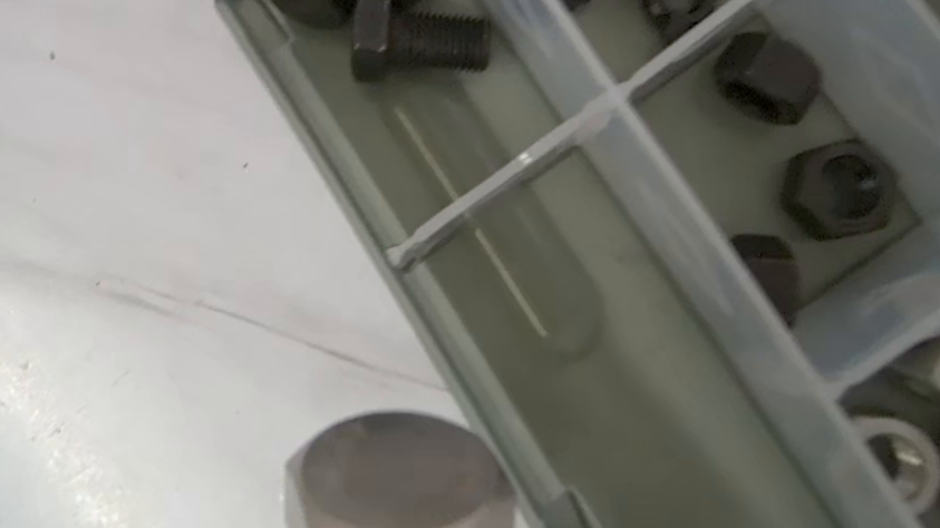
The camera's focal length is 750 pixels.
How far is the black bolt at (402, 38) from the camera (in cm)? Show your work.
Physical size ≈ 3.9 cm
Opposite edges: (351, 38), (488, 38)
Size in the image = 488 - 351 = 137 px
Depth = focal length × physical size / size in the image = 750 × 3.9 / 137 = 21.4 cm
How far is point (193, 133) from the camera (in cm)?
24.1
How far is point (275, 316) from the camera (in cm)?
23.0
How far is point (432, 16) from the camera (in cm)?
21.7
